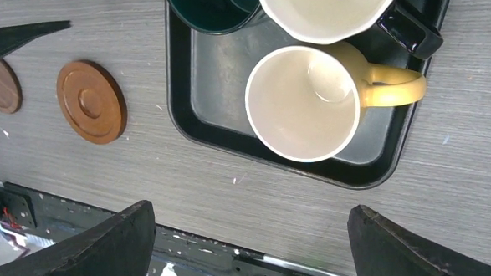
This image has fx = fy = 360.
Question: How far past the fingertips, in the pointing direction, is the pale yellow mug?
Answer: 7.1 inches

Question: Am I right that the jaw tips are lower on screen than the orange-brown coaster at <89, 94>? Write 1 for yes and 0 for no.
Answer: 1

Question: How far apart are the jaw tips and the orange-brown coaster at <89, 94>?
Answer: 15.6 inches

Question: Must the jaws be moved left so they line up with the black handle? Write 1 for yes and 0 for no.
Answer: 0

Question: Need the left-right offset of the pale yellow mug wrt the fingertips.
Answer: right: 2.1 inches

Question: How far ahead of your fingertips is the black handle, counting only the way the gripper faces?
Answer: 4.2 inches

